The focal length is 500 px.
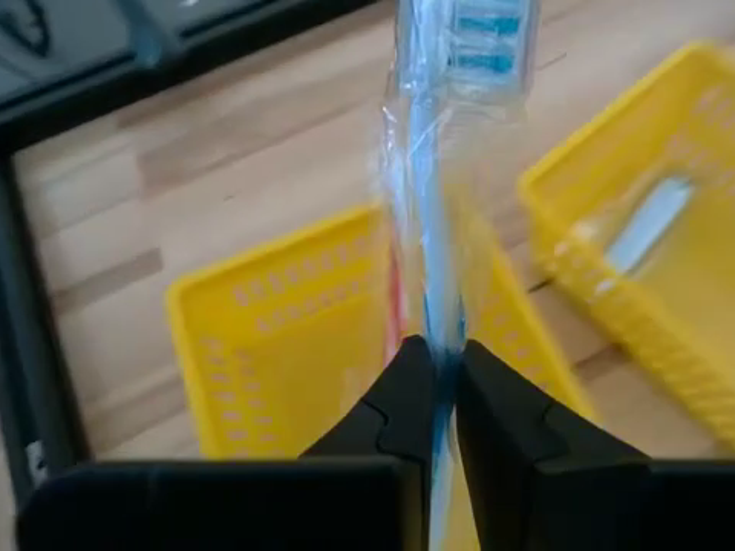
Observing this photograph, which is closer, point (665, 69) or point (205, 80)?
point (665, 69)

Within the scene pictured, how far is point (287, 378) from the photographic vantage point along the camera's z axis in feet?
0.70

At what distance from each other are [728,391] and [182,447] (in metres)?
0.21

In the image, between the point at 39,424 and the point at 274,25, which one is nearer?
the point at 39,424

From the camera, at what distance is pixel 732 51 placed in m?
0.27

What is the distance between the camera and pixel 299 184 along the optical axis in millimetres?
257

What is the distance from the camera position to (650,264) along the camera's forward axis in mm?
218

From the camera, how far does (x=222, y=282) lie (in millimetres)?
183

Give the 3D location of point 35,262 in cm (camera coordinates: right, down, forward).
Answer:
(-16.1, -0.6, 25.0)

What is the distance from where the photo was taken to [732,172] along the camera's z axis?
0.21m

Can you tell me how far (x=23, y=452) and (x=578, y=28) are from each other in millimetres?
344

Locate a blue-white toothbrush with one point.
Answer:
(432, 182)

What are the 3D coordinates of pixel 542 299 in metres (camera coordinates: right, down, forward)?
(0.080, 0.011, 0.220)

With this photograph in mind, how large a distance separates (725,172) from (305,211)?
0.20 m

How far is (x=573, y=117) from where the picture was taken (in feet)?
0.85

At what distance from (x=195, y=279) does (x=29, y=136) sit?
0.18m

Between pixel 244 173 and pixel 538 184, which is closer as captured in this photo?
pixel 538 184

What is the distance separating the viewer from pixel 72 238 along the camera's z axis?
0.845 feet
